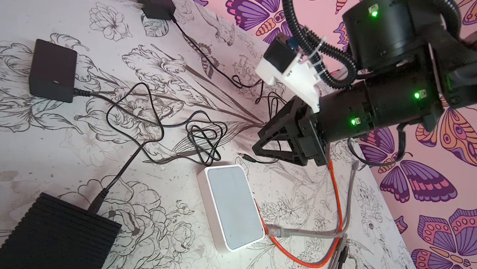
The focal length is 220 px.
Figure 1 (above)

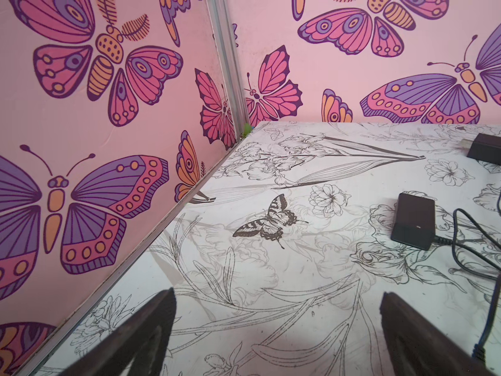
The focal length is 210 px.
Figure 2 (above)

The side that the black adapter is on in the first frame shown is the left.
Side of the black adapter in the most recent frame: right.
